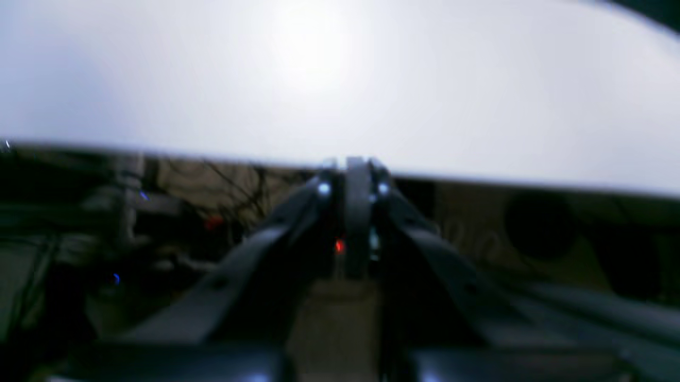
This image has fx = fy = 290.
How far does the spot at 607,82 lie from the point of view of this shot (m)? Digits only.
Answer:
0.19
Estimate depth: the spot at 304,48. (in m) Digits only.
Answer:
0.19
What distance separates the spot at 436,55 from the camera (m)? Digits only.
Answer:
0.19
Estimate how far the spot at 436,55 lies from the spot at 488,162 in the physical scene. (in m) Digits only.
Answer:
0.08
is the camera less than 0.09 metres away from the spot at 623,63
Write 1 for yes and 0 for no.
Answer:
0
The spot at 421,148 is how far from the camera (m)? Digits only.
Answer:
0.18
